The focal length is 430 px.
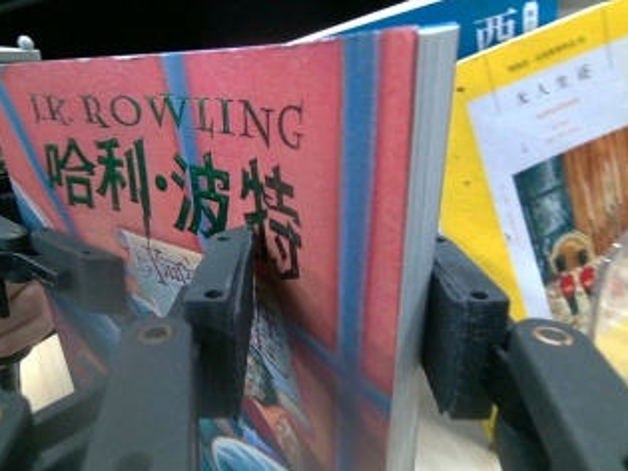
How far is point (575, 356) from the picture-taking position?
6.6cm

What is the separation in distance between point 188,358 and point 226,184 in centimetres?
4.8

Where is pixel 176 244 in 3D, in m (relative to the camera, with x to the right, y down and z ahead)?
(-0.043, 0.003, 0.133)

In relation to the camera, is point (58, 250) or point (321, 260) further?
point (58, 250)

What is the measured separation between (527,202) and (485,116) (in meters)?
0.056

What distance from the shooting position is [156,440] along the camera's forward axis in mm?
47

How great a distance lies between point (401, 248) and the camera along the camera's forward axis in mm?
77

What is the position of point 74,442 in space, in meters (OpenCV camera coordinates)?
(-0.035, 0.030, 0.060)

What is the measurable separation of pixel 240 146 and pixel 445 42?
0.044m

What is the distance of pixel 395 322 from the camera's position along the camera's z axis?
8.3 cm

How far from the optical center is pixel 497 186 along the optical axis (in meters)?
0.241

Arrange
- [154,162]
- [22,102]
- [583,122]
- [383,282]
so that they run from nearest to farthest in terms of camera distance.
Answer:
[383,282] → [154,162] → [22,102] → [583,122]

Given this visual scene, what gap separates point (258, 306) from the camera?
0.369 feet

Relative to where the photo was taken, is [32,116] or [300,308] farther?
[32,116]

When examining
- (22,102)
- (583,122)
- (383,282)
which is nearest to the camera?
(383,282)

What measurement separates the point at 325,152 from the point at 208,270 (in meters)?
0.031

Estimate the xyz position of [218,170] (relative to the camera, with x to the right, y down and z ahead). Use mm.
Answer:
(-22, -15, 99)

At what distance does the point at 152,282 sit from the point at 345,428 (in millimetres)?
92

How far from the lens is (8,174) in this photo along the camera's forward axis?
0.200m

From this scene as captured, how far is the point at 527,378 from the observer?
65 mm

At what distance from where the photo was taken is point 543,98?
24.0 centimetres

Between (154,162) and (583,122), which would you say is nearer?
(154,162)

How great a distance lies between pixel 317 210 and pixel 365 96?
2.4 cm
